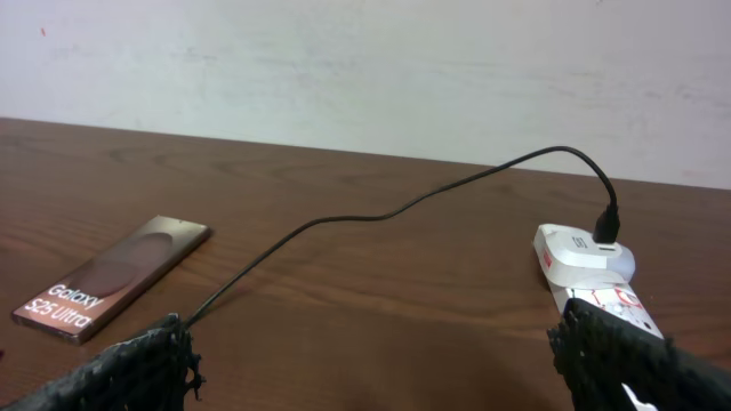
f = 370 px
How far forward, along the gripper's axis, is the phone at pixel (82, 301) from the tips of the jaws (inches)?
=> 7.1 in.
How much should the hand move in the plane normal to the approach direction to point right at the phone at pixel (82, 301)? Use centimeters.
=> Left 24.2 cm, down 13.7 cm.
